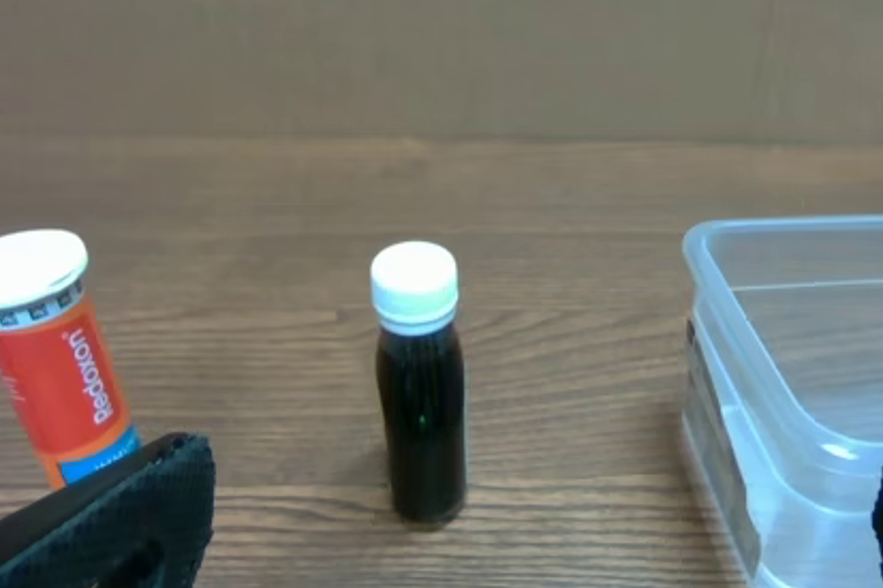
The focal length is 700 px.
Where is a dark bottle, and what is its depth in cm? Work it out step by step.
Position in the image: (420, 364)
Edges: (379, 385), (465, 380)
Size in the image = sqrt((465 - 379)^2 + (385 - 380)^2) = 86 px
Actual size: about 3.0 cm
Distance = focal length * actual size / size in the image = 700 * 3.0 / 86 = 24.4 cm
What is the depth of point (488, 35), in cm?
57.9
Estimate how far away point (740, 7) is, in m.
0.58
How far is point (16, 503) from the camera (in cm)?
27.8
